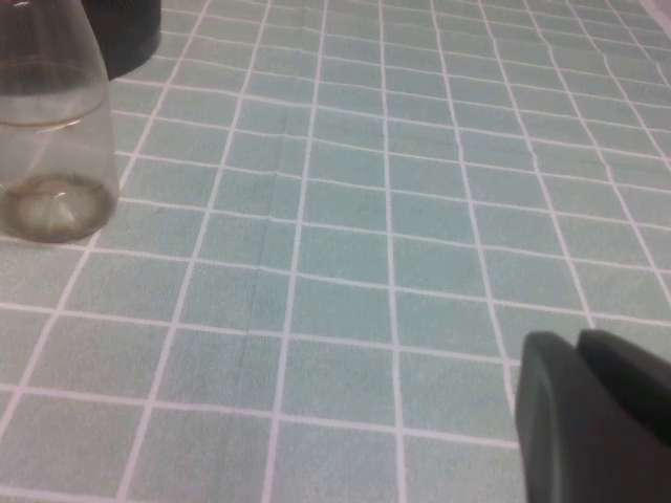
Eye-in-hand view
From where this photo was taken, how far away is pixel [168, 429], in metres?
About 0.234 m
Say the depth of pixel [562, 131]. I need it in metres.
About 0.437 m
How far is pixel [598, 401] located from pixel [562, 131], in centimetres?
About 38.5 cm
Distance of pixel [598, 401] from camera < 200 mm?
Yes
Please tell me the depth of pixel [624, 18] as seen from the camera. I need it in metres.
About 0.618 m
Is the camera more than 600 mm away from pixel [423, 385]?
No
